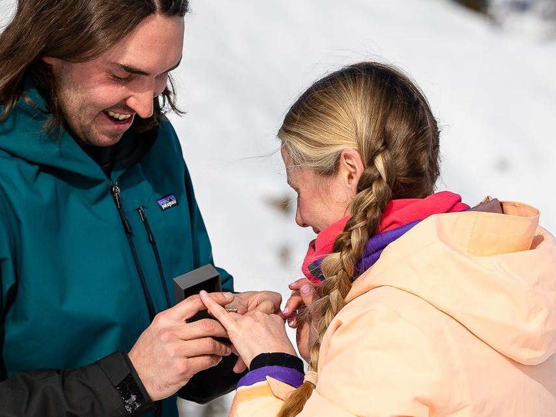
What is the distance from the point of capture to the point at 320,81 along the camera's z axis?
2.30 m

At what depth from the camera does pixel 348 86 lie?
85.7 inches

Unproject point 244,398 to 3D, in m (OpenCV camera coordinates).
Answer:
(-0.10, 0.54, 1.94)

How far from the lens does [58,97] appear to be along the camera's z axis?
87.8 inches

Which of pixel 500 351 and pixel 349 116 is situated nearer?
pixel 500 351

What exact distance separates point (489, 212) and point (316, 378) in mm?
687

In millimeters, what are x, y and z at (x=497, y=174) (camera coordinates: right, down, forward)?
(10608, -1658, 32344)

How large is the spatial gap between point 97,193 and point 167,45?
56 centimetres

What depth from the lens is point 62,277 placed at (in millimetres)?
2107

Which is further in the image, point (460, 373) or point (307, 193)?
point (307, 193)

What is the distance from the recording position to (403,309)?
68.8 inches

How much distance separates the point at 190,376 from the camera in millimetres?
2029

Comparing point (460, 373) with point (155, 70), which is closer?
point (460, 373)

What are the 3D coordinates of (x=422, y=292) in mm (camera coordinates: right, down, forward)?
(378, 219, 1766)

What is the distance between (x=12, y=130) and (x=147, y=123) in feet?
1.95

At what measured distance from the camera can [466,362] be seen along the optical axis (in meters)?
1.75

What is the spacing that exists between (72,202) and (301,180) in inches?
30.1

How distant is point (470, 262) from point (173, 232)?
3.95ft

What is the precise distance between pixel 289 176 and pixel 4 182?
91cm

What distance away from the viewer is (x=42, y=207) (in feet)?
6.83

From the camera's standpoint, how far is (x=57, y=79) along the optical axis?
7.34 feet
